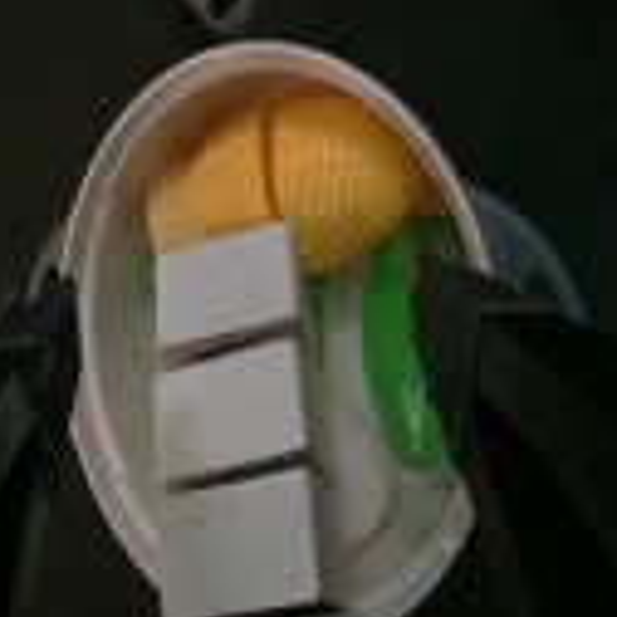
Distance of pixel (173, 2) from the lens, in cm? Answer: It's 24.5 cm away.
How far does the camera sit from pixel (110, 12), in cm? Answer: That's 25.1 cm.
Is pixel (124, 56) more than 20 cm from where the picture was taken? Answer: yes
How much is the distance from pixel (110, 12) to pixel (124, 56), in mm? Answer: approx 13 mm
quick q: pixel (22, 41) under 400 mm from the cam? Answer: yes
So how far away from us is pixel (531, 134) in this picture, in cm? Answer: That's 22.0 cm.
